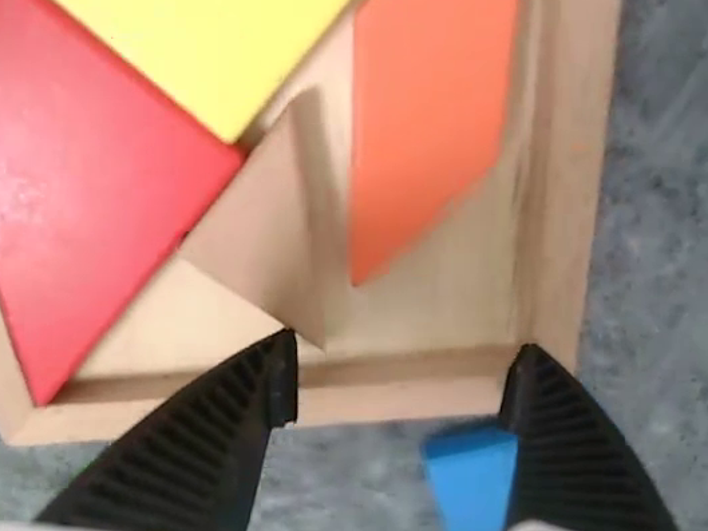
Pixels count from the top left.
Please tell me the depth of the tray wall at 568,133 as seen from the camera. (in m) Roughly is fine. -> 0.11 m
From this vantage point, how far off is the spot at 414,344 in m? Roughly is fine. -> 0.13 m
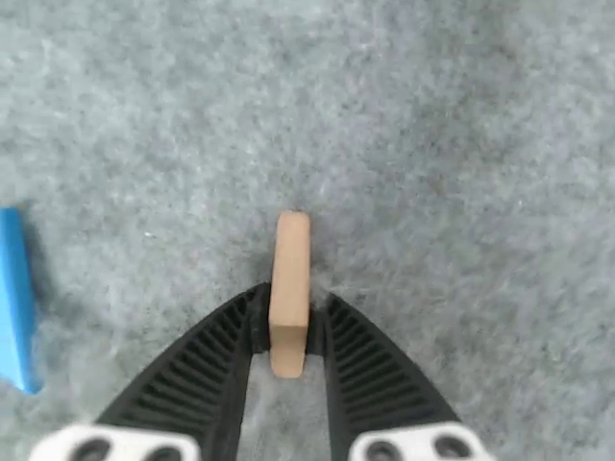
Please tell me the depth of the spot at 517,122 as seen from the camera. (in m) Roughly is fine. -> 0.13 m
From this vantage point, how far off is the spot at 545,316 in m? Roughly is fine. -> 0.14 m
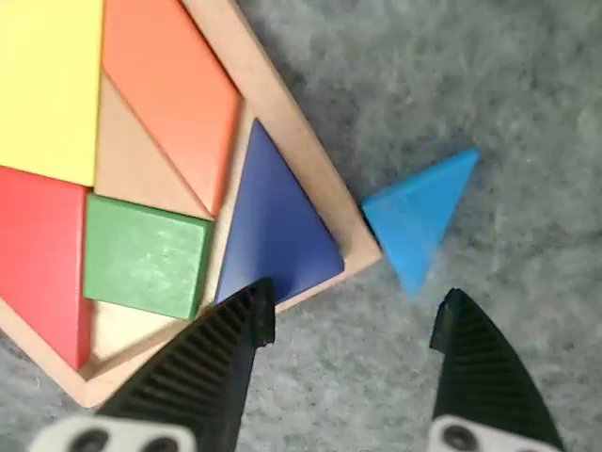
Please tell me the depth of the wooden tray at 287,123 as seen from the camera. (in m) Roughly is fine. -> 0.12 m
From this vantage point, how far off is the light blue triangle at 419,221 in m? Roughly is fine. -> 0.13 m
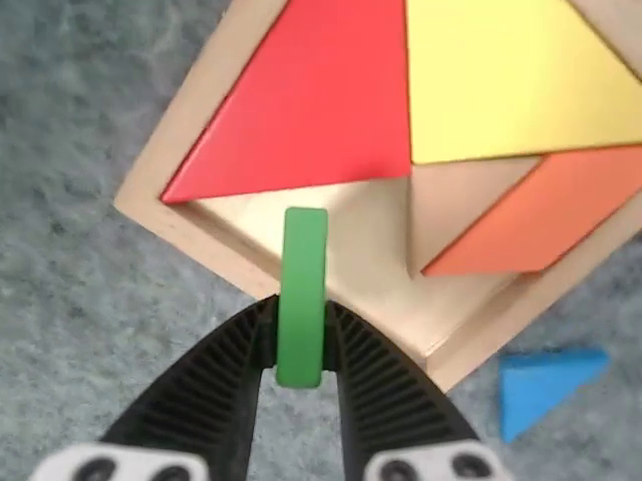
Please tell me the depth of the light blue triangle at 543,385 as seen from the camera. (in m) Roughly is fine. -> 0.16 m
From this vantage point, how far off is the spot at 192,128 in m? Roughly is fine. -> 0.13 m
